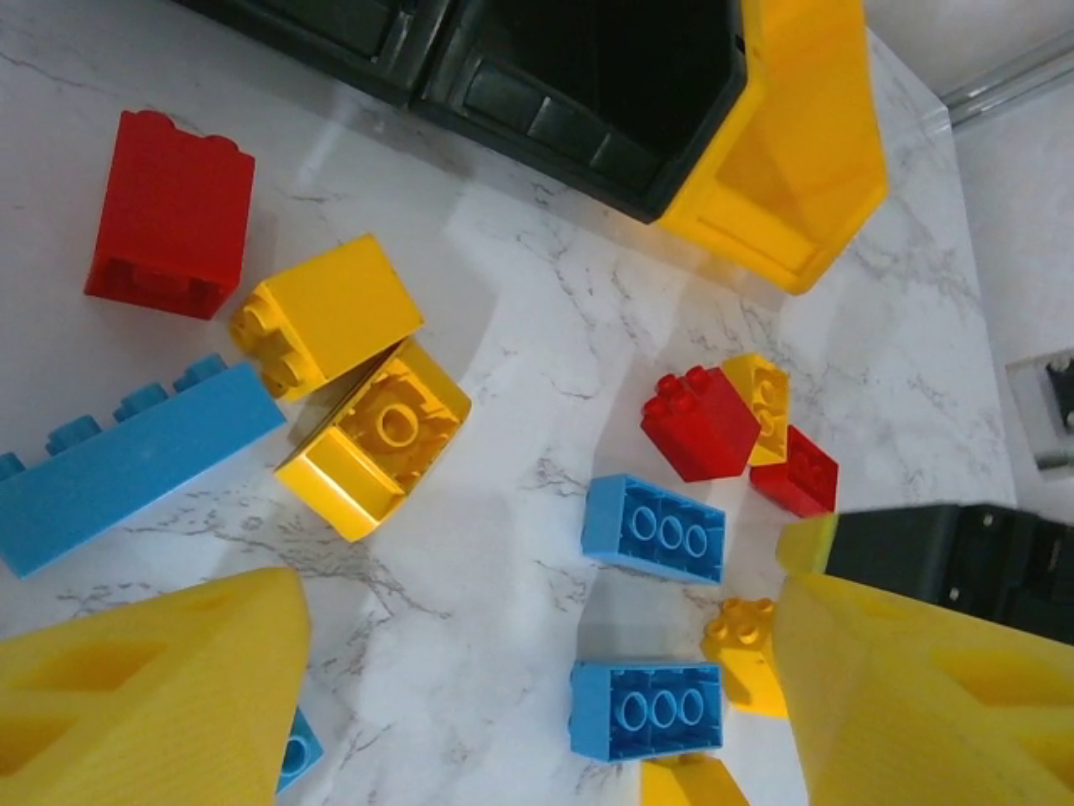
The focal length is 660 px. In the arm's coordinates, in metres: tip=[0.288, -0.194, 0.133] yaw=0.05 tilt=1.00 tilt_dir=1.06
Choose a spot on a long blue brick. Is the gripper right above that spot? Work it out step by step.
Long blue brick: at (106, 474)
Where the gripper would land: (267, 592)
Error right in the picture ≈ -0.048 m
Error up in the picture ≈ 0.024 m
Picture right, in the arm's axes = (cos(yaw), sin(yaw)) = (cos(0.05), sin(0.05)) = (0.999, 0.050)
Picture up, in the arm's axes = (-sin(yaw), cos(yaw)) = (-0.050, 0.999)
Move = error right × picture right + error up × picture up = -0.048 × (0.999, 0.050) + 0.024 × (-0.050, 0.999) = (-0.049, 0.022) m
Target = tip + move = (0.288, -0.194) + (-0.049, 0.022) = (0.239, -0.172) m
Length of the move = √((-0.049)² + 0.022²) = 0.054 m
Lined up (within 0.02 m)? 0.054 ≥ 0.02, so no
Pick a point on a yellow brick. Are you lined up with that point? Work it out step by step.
Yellow brick: at (338, 309)
Where the gripper would land: (267, 592)
Error right in the picture ≈ 0.000 m
Error up in the picture ≈ 0.077 m
Picture right, in the arm's axes = (cos(yaw), sin(yaw)) = (cos(0.05), sin(0.05)) = (0.999, 0.050)
Picture up, in the arm's axes = (-sin(yaw), cos(yaw)) = (-0.050, 0.999)
Move = error right × picture right + error up × picture up = 0.000 × (0.999, 0.050) + 0.077 × (-0.050, 0.999) = (-0.004, 0.077) m
Target = tip + move = (0.288, -0.194) + (-0.004, 0.077) = (0.284, -0.117) m
Length of the move = √((-0.004)² + 0.077²) = 0.077 m
Lined up (within 0.02 m)? 0.077 ≥ 0.02, so no
